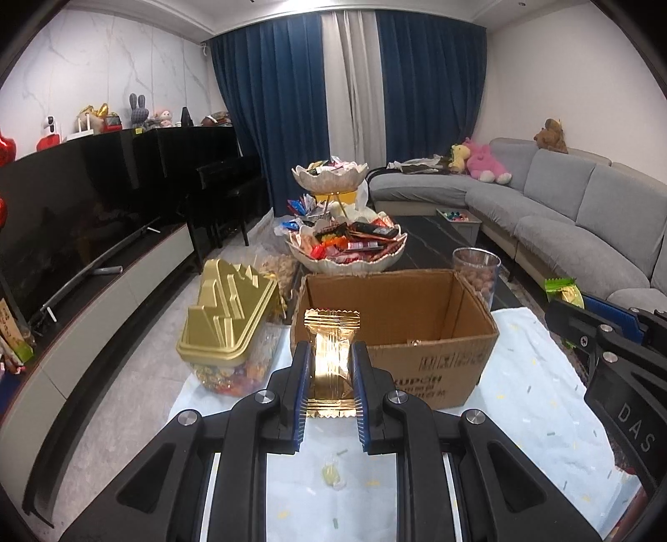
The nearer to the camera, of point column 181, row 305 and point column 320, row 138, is point column 181, row 305.
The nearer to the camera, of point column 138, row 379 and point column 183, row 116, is point column 138, row 379.
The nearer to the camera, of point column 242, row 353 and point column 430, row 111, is point column 242, row 353.
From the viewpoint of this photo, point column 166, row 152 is 1.34 m away.
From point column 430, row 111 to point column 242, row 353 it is 2.82 m.
